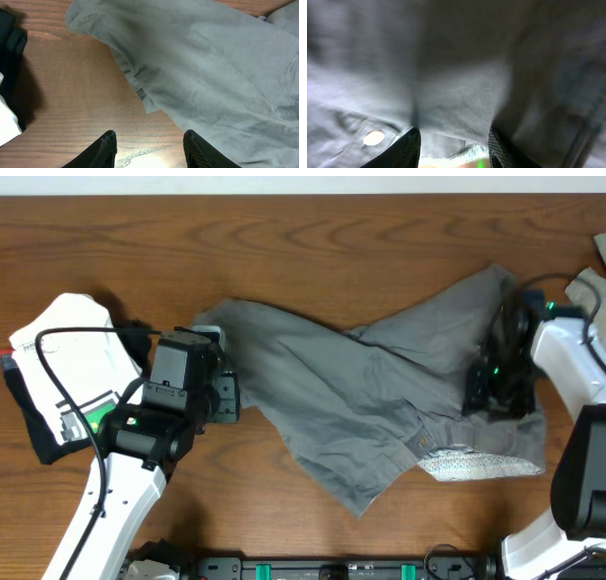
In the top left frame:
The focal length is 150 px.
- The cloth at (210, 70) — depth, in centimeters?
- Close to 26.3 centimeters.
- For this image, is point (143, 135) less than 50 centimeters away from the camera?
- Yes.
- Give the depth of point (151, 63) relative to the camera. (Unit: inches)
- It's about 10.0 inches away.
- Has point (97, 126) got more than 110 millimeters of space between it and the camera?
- Yes.
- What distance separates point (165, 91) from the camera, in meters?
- 0.254 meters.
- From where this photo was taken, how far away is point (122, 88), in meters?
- It's roughly 0.245 meters from the lens.
